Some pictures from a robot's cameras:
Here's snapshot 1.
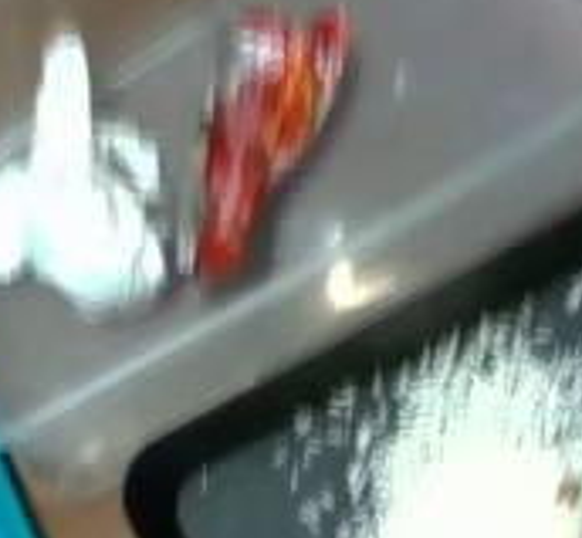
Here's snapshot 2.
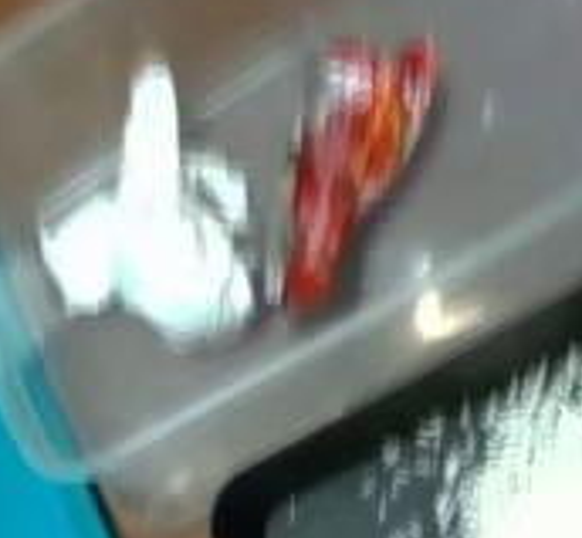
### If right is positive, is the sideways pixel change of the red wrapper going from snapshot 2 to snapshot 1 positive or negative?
negative

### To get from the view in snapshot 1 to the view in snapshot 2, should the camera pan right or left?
left

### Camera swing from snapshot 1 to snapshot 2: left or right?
left

